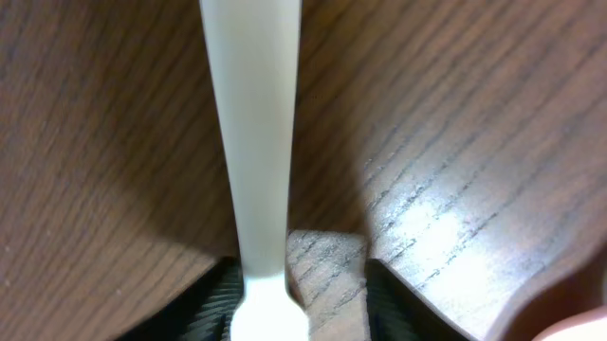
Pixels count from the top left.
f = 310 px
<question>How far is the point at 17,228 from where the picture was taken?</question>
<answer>It's roughly 100 mm from the lens.</answer>
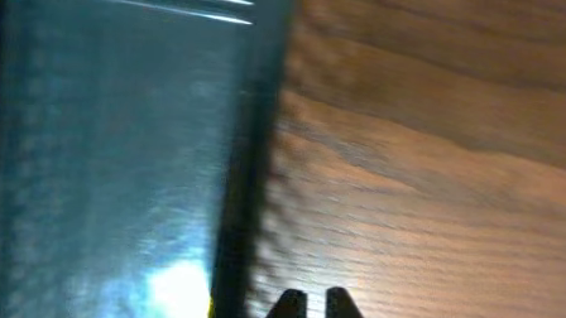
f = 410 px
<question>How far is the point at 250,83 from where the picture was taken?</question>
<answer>It's roughly 157 mm from the lens.</answer>
